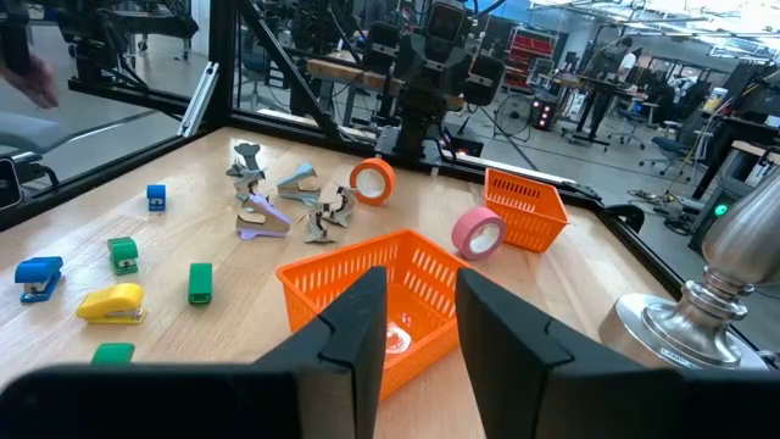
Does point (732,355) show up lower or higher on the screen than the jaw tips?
Point (732,355) is lower in the photo.

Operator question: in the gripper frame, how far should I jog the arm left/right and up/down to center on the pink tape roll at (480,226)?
Shift 9.4 centimetres to the right and 11.0 centimetres down.

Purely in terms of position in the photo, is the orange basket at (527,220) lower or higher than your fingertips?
In the photo, the orange basket at (527,220) appears higher than the fingertips.

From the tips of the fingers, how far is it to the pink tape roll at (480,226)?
I estimate 35.3 centimetres.

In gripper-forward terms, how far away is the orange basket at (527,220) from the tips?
The orange basket at (527,220): 39.0 centimetres.

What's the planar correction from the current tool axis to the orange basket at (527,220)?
Aligning the claw with the orange basket at (527,220) in the gripper frame takes 17.2 centimetres to the right and 12.8 centimetres down.

